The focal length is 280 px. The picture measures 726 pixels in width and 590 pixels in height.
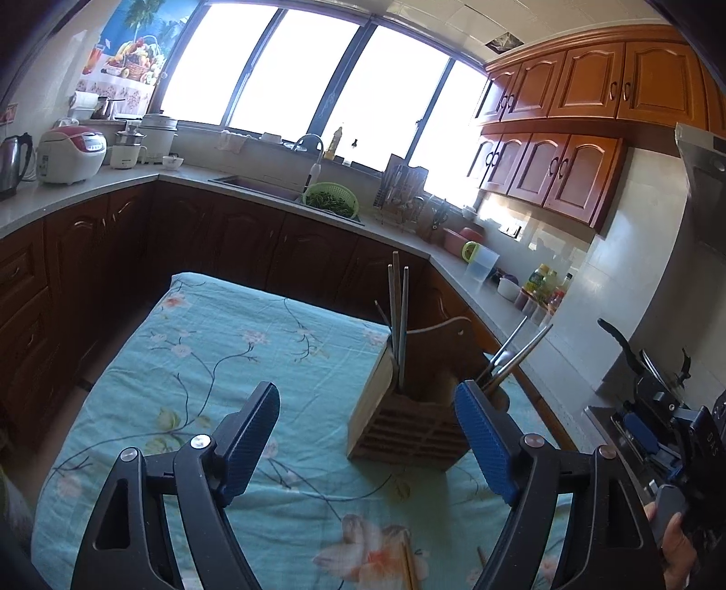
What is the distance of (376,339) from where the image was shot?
55.5 centimetres

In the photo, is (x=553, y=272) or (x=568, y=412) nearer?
(x=568, y=412)

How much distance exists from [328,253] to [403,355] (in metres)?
1.19

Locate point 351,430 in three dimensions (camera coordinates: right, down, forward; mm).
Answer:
(-17, 147, 319)

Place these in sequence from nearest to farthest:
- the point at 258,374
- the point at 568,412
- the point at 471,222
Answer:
the point at 258,374 < the point at 568,412 < the point at 471,222

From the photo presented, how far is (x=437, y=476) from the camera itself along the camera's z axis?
30.9 cm

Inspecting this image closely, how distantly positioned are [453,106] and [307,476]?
2439mm

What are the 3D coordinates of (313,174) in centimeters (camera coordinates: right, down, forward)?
(-32.9, -83.2, 162.3)

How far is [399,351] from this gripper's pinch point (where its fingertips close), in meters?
0.12

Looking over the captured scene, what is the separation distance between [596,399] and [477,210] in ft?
5.91

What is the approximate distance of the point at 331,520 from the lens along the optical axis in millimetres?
217

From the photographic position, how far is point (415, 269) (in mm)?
1465

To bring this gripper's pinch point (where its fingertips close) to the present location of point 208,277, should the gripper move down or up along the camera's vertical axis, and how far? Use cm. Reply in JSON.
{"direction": "up", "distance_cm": 9.4}

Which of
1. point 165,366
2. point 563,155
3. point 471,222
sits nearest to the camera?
point 165,366

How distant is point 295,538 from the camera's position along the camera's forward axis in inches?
7.35

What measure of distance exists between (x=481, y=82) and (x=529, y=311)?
76.16 inches

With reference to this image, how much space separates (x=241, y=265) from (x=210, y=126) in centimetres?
121.7

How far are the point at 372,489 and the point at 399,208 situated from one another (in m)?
1.80

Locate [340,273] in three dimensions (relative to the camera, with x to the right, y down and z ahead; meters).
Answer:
(-0.129, -0.170, 1.445)

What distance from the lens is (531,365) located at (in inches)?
24.35

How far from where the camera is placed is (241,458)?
7.1cm

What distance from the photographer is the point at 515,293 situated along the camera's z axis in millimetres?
1239

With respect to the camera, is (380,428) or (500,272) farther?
(500,272)

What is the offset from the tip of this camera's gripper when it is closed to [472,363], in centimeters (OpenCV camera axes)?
(12.1, 2.9, 17.2)

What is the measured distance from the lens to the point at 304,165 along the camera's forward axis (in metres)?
1.74

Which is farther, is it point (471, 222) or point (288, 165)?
point (471, 222)

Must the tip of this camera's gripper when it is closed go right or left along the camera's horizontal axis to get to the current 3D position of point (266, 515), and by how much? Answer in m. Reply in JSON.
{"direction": "left", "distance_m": 0.091}
